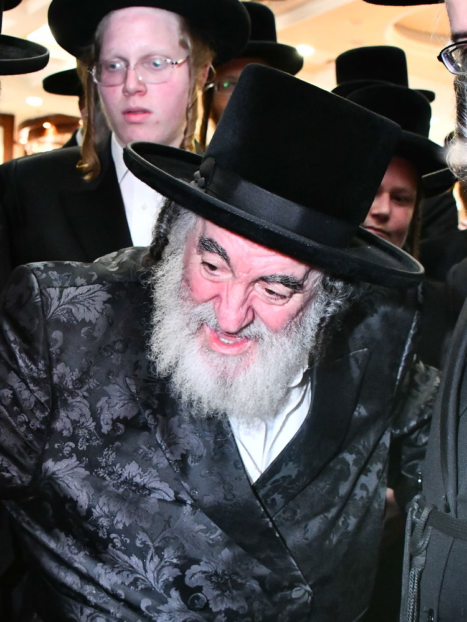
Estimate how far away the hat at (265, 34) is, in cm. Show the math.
Edge pixels: (239, 52), (302, 67)
Actual span ~ 15.3 cm
Span in the image = sqrt((302 - 239)**2 + (67 - 52)**2) = 65 px
Focal length ~ 1020 px
Distance from the camera = focal length * actual span / span in the image = 1020 * 15.3 / 65 = 240.1 cm
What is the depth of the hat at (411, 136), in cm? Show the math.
Edge pixels: (368, 83), (451, 186)
Actual span ~ 27.1 cm
Span in the image = sqrt((451 - 368)**2 + (186 - 83)**2) = 132 px
Distance from the camera = focal length * actual span / span in the image = 1020 * 27.1 / 132 = 209.4 cm
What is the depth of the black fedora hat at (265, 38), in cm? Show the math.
Edge pixels: (244, 2), (295, 74)
Actual span ~ 20.8 cm
Span in the image = sqrt((295 - 244)**2 + (74 - 2)**2) = 88 px
Distance from the camera = focal length * actual span / span in the image = 1020 * 20.8 / 88 = 241.1 cm
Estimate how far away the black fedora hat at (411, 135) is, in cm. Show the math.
Edge pixels: (368, 82), (450, 187)
Actual span ~ 27.2 cm
Span in the image = sqrt((450 - 368)**2 + (187 - 82)**2) = 133 px
Distance from the camera = focal length * actual span / span in the image = 1020 * 27.2 / 133 = 208.6 cm
